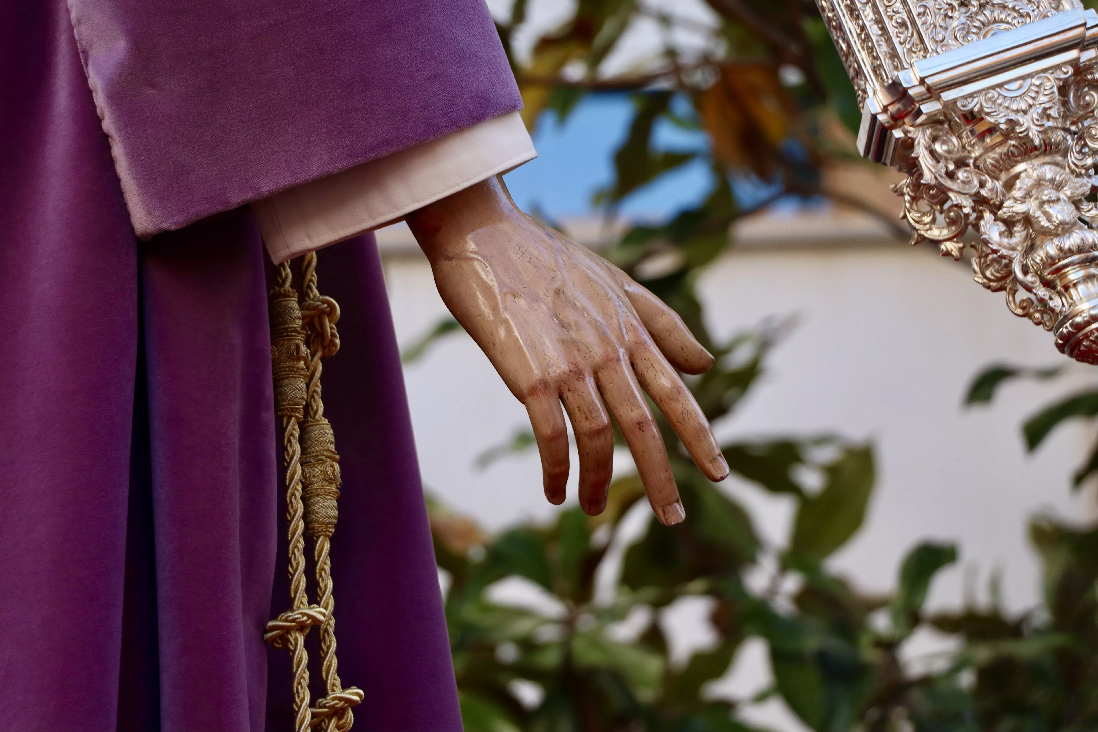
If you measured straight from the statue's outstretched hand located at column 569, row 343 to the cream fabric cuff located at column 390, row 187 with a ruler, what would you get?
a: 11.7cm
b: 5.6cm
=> a: 11.7cm
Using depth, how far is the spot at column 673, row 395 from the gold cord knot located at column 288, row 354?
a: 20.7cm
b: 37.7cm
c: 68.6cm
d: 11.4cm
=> a: 20.7cm
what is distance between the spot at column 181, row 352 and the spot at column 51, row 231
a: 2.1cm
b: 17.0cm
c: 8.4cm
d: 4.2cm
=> c: 8.4cm
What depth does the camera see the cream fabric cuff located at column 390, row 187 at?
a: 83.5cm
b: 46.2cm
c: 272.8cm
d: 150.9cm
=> a: 83.5cm
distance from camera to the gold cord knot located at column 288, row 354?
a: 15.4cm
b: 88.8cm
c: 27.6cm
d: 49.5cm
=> b: 88.8cm
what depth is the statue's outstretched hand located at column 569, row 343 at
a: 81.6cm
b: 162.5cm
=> a: 81.6cm
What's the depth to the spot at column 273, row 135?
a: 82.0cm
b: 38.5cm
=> a: 82.0cm
